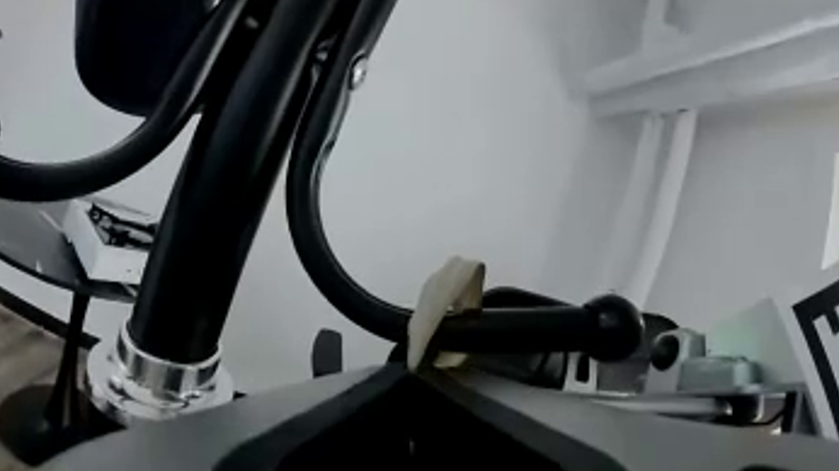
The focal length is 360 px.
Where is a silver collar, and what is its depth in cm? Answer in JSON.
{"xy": [163, 365], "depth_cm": 9.6}
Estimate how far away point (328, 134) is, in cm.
11.1
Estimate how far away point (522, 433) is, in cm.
6.5
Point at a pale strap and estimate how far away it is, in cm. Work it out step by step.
Location: (449, 299)
Edges: (408, 345), (479, 262)
Apparent size = √((479 − 408)² + (345 − 262)²) = 109 px
True size ≈ 3.5 cm
Depth = focal length × true size ÷ apparent size = 360 × 3.5 ÷ 109 = 11.6 cm
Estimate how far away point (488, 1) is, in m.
1.683
